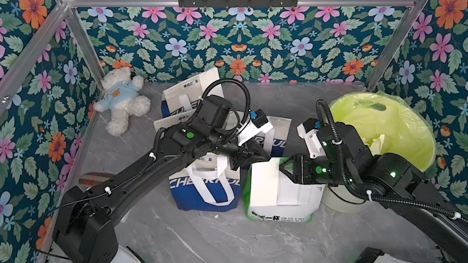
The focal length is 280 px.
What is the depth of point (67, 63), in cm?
101.5
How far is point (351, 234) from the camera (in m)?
0.841
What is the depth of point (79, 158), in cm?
104.9
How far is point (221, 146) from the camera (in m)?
0.644
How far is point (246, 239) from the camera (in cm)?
83.2
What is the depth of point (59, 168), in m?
0.979
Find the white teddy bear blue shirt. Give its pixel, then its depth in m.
(122, 97), 1.078 m
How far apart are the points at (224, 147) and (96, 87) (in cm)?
82.3
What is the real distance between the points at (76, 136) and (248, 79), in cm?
73.9
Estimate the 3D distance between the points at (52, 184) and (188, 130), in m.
0.630
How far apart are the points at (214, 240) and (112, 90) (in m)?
0.670
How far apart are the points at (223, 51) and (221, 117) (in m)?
0.586
